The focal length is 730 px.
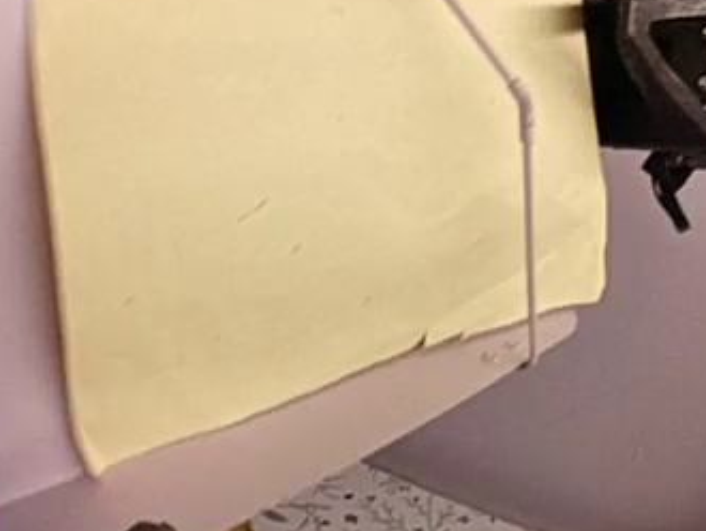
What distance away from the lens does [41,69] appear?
138 millimetres

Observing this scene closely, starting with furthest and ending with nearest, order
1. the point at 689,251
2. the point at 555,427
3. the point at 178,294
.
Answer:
the point at 555,427 → the point at 689,251 → the point at 178,294

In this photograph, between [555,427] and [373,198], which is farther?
[555,427]

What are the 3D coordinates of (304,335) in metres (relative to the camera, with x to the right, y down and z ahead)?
(-0.013, 0.019, 0.199)

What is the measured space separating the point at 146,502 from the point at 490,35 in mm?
166

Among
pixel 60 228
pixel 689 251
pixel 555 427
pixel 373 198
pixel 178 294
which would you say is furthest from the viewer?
pixel 555 427

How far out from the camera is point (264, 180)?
0.179 m

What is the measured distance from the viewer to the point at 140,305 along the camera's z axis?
0.164 m

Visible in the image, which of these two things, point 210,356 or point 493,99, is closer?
point 210,356

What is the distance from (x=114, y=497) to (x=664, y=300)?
2.273 ft

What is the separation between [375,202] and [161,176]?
0.069 meters

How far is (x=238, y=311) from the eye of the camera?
182 mm

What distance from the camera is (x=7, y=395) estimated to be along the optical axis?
0.144 meters

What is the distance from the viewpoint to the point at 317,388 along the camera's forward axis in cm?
20.8

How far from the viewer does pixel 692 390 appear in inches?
29.38

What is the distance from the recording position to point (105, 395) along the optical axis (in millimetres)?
164

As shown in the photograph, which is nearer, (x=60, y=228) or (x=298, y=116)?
(x=60, y=228)

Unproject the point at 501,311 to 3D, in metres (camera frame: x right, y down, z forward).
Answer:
(0.049, 0.016, 0.239)

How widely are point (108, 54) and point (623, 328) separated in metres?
0.721

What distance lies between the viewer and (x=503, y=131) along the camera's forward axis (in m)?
0.228

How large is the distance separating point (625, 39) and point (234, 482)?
0.593ft

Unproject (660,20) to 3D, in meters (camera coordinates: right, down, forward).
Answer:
(0.109, -0.087, 0.234)

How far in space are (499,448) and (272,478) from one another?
760 millimetres
